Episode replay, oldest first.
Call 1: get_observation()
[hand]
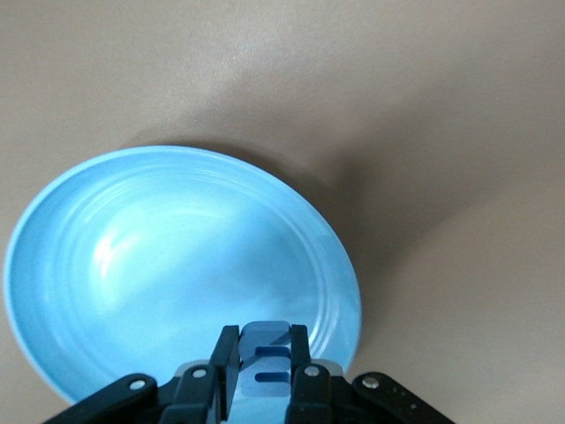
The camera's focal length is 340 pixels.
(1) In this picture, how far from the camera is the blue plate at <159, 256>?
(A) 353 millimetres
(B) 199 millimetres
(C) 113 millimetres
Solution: (B) 199 millimetres
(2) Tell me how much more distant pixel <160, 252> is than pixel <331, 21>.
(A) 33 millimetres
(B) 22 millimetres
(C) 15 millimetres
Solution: (A) 33 millimetres
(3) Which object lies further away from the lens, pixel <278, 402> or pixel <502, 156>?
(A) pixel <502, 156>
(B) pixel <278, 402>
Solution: (B) pixel <278, 402>
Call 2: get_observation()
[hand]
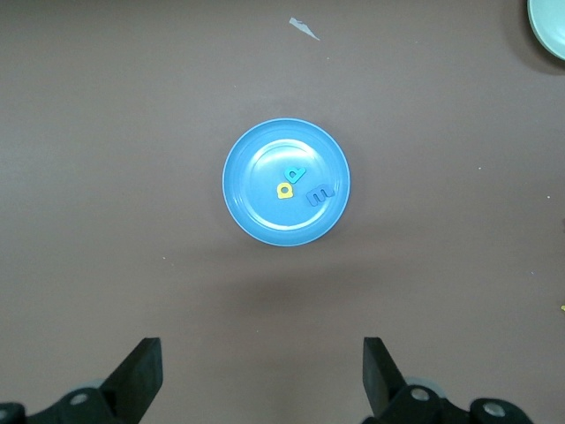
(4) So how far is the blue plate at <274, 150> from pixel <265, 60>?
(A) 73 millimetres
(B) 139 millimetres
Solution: (B) 139 millimetres
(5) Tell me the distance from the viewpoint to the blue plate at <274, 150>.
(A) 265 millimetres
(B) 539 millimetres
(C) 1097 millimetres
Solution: (B) 539 millimetres
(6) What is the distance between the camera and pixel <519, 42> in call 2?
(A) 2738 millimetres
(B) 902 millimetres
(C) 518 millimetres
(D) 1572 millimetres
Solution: (C) 518 millimetres
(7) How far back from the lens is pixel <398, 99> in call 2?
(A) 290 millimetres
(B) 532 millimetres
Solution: (B) 532 millimetres
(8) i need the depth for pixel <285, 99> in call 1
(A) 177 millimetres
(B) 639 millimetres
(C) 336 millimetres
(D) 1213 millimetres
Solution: (A) 177 millimetres
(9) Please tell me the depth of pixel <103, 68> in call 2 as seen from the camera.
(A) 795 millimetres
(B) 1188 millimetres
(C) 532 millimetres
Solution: (C) 532 millimetres
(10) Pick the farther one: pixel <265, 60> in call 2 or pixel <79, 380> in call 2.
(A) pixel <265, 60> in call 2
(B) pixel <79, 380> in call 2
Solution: (B) pixel <79, 380> in call 2
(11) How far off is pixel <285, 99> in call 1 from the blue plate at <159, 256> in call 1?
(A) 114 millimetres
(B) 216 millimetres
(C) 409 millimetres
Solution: (A) 114 millimetres
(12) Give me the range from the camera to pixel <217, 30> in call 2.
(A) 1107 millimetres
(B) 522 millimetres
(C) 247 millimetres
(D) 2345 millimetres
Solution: (B) 522 millimetres
